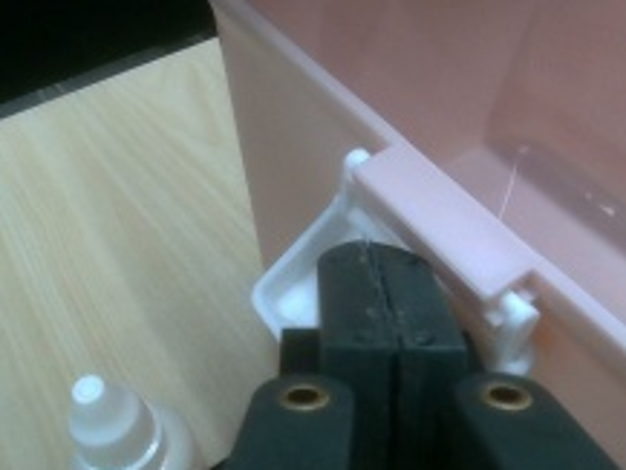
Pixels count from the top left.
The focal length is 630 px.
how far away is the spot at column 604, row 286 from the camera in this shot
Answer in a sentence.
The estimated depth of the spot at column 604, row 286 from the camera is 23.9 cm.
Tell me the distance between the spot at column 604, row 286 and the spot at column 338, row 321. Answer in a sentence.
The spot at column 604, row 286 and the spot at column 338, row 321 are 19.6 cm apart.
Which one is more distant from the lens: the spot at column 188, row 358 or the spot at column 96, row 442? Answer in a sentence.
Out of the spot at column 188, row 358 and the spot at column 96, row 442, the one further from the camera is the spot at column 188, row 358.
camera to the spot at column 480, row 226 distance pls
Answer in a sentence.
The camera depth at the spot at column 480, row 226 is 9.2 cm.
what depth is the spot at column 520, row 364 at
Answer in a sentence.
From the viewpoint of this photo, the spot at column 520, row 364 is 7.9 cm away.
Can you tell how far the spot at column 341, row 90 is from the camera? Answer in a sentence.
The distance from the camera to the spot at column 341, row 90 is 11.1 cm.
